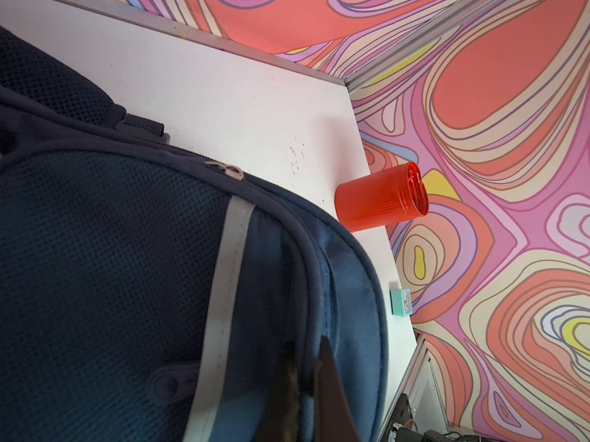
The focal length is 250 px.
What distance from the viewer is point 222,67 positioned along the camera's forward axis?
1.239 feet

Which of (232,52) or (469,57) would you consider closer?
(232,52)

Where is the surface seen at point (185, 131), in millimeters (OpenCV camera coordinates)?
(-141, -108, 316)

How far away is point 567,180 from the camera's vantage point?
0.493m

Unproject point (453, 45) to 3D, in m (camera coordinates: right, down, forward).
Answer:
(0.364, -0.378, 0.563)

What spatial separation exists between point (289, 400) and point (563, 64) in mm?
722

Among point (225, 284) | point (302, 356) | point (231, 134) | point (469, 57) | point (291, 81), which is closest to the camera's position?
point (302, 356)

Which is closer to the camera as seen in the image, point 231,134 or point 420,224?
point 231,134

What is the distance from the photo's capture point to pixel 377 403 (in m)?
0.108

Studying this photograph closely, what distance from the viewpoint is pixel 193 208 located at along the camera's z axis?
103 mm

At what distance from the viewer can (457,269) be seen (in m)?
0.654

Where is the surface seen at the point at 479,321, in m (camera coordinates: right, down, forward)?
(0.479, 0.244, 0.647)

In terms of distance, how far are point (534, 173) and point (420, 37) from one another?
0.384 m

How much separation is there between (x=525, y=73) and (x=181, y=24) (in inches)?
25.56

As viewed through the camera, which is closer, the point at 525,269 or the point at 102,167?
the point at 102,167

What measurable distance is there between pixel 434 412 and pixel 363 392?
2.731 feet

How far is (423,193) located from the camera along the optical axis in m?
0.496

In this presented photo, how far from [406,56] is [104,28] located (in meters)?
0.637

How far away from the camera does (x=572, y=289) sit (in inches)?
20.59

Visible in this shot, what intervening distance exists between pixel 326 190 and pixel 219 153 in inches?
9.62

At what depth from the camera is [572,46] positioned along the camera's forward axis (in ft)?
1.489

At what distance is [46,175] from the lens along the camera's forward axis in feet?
0.327

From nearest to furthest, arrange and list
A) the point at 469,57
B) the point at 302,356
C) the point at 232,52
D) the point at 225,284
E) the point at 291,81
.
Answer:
the point at 302,356
the point at 225,284
the point at 232,52
the point at 291,81
the point at 469,57
